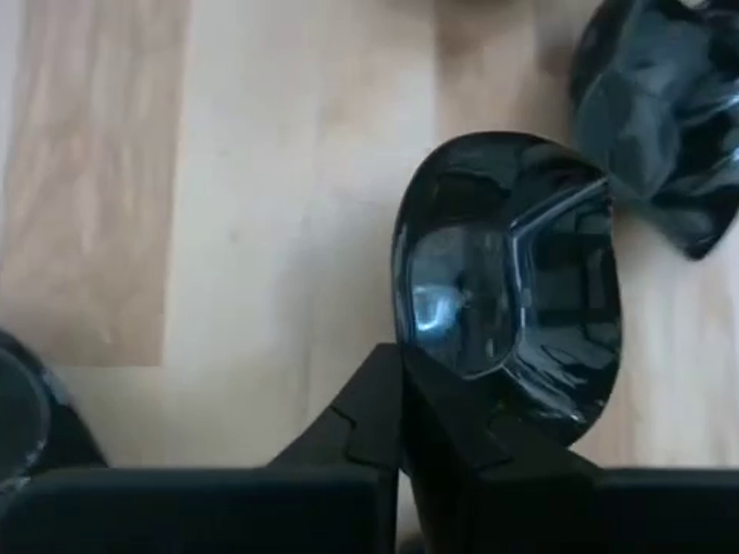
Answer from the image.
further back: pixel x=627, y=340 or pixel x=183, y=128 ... Pixel x=627, y=340.
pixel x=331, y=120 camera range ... 16.5 centimetres.
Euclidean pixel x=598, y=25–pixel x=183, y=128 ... 14.5 centimetres.
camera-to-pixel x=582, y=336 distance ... 12.7 centimetres.
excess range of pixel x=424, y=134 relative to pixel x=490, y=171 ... 4.4 centimetres.
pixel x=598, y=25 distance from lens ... 17.5 centimetres.
